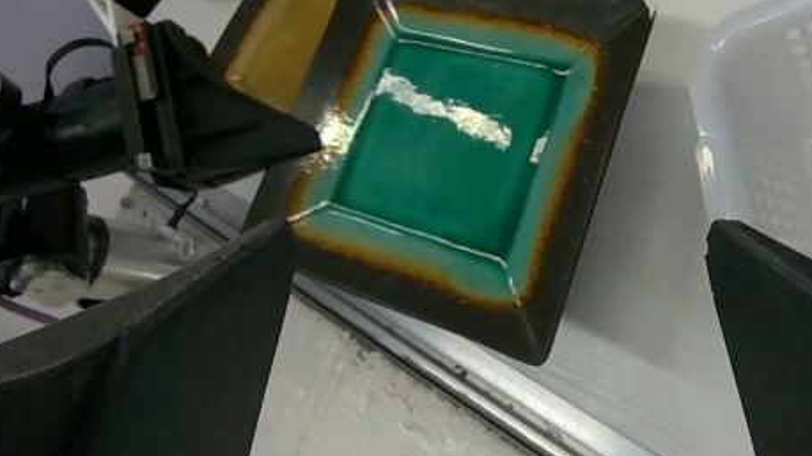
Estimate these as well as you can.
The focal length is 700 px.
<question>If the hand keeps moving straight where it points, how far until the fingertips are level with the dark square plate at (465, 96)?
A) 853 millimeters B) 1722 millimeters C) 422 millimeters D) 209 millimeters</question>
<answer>D</answer>
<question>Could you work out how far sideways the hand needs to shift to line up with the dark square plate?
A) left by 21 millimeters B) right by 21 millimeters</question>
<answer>A</answer>
